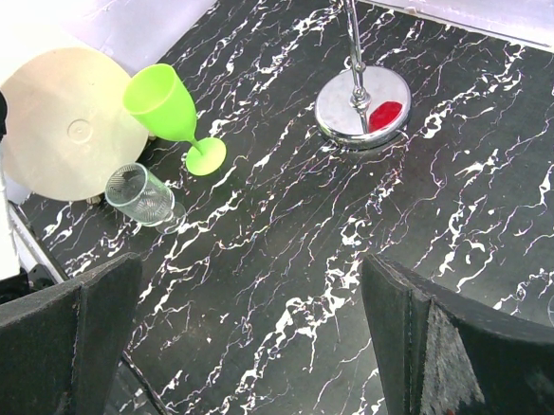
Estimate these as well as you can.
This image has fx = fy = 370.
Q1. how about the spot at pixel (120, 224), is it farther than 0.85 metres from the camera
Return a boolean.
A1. False

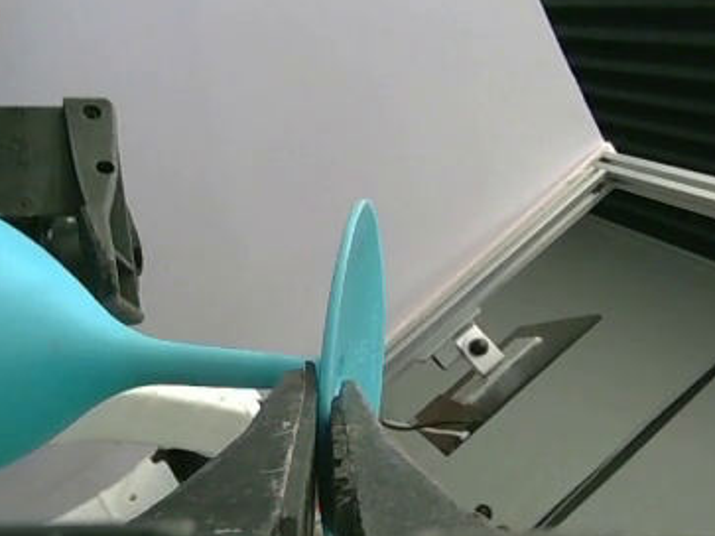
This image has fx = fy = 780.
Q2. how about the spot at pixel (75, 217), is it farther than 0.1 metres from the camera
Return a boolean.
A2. True

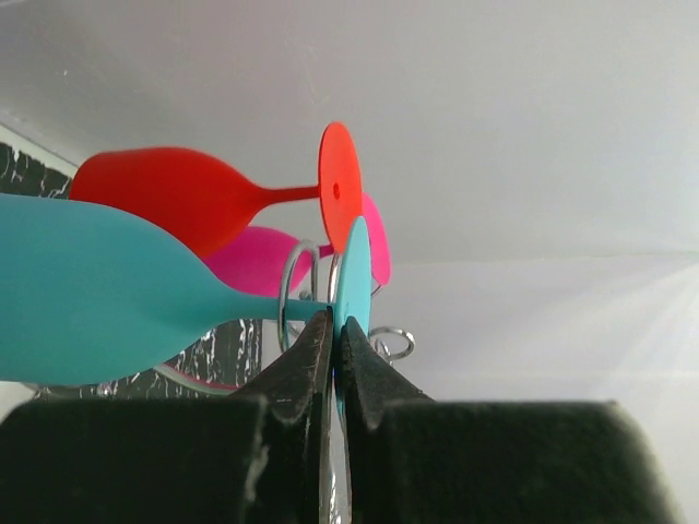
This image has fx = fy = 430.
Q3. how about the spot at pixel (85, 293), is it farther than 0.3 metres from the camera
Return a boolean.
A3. False

